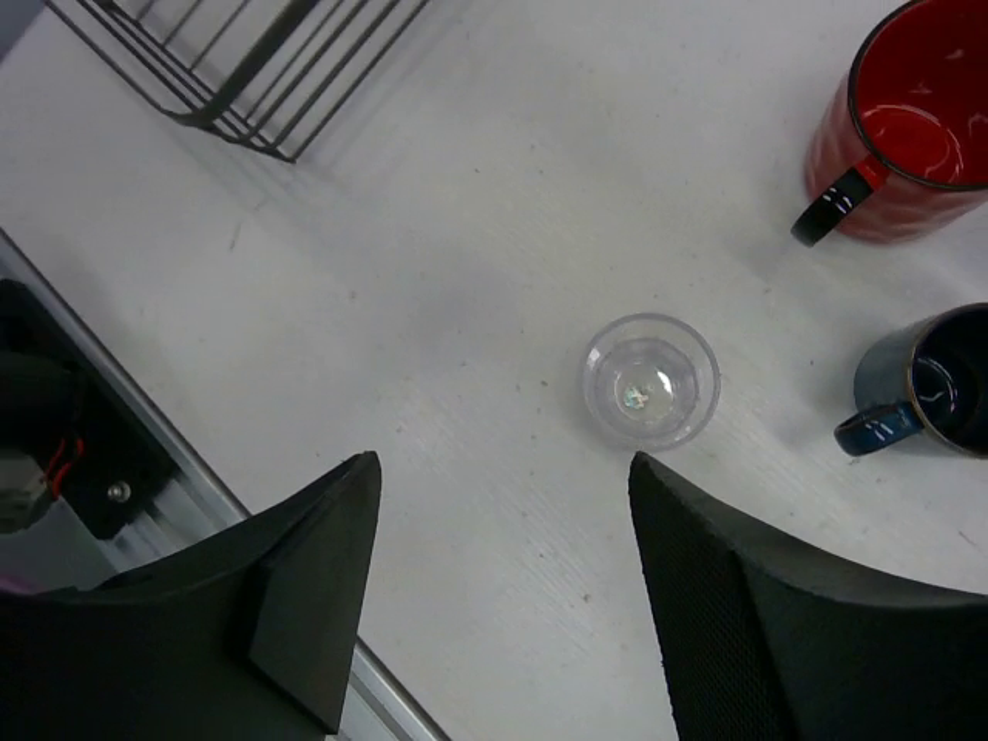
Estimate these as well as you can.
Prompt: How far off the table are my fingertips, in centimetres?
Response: The drop is 20.3 centimetres.

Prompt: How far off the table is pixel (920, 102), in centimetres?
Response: It's 1.6 centimetres up.

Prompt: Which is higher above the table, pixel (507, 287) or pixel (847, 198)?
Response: Pixel (847, 198) is higher.

